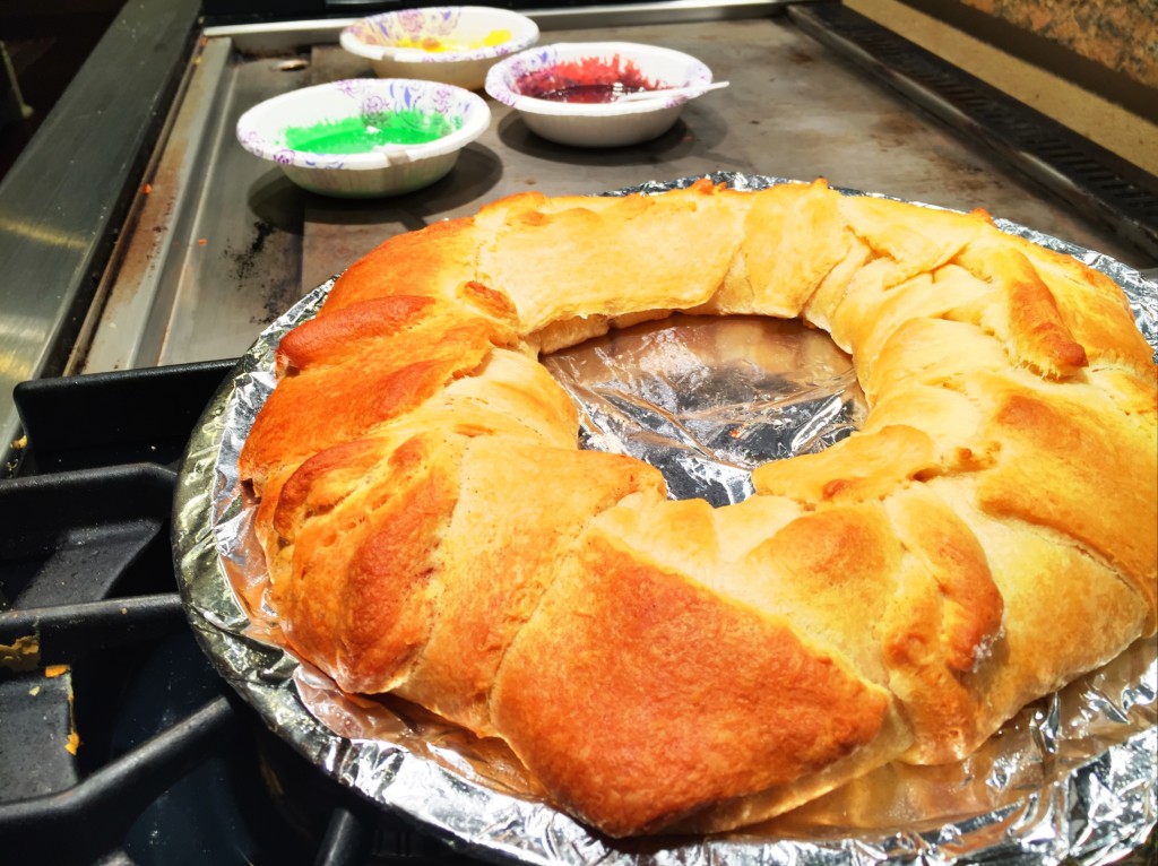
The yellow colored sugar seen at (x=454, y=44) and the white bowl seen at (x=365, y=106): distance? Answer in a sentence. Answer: It comes to 150 mm.
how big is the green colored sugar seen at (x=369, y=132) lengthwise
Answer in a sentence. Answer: I'd guess 103 mm.
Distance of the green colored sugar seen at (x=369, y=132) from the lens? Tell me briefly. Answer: Roughly 759 mm from the viewpoint.
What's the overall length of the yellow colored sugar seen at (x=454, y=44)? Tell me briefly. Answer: Maybe 80 mm.
